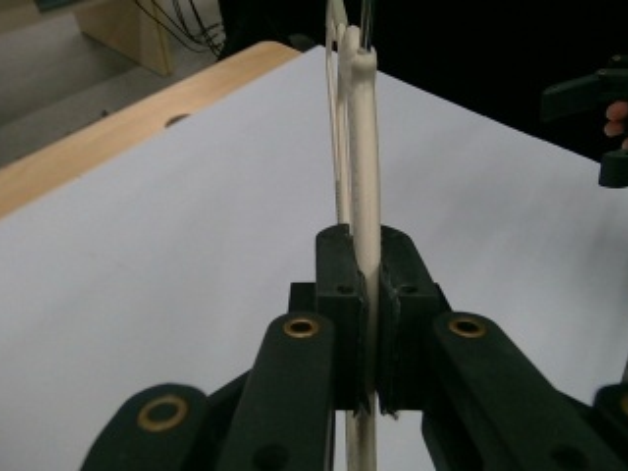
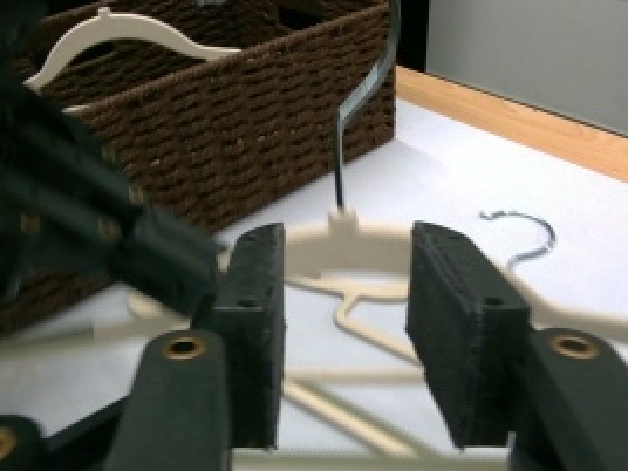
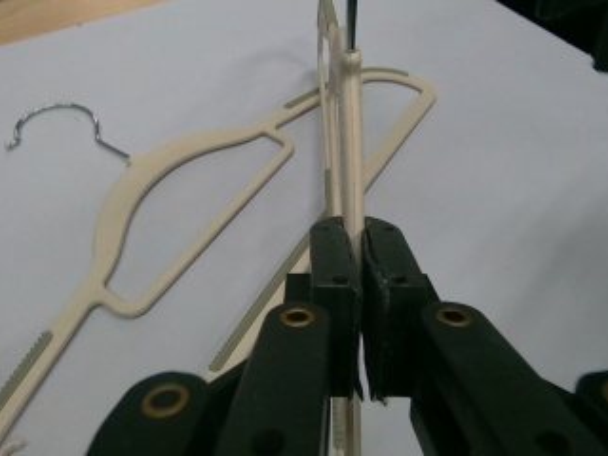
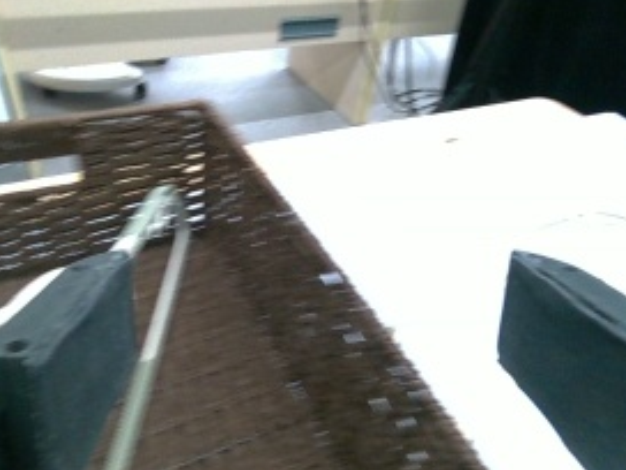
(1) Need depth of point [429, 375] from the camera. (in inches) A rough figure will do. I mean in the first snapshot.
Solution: About 3 inches from the camera.
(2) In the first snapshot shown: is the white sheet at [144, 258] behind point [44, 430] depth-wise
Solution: Yes
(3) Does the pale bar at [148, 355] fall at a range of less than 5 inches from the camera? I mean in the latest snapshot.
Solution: No
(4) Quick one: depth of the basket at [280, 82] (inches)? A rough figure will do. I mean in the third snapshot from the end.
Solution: The depth is 14 inches.
